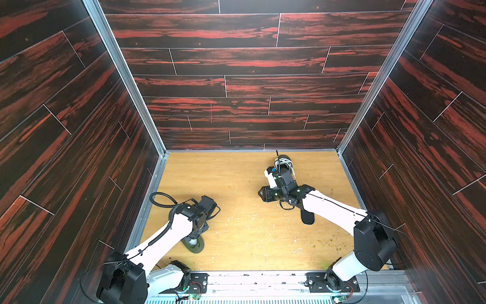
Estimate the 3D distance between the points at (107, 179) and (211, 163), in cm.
55.5
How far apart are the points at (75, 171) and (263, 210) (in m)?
0.774
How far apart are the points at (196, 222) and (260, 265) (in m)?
0.403
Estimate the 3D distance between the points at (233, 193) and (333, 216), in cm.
58.8
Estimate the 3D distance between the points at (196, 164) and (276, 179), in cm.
64.7
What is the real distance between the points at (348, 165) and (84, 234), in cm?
136.4
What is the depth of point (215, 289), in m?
0.737
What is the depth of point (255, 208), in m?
0.969
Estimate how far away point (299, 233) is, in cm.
88.7
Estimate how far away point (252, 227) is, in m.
0.906
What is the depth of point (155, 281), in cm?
50.9
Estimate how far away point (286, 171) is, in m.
0.675
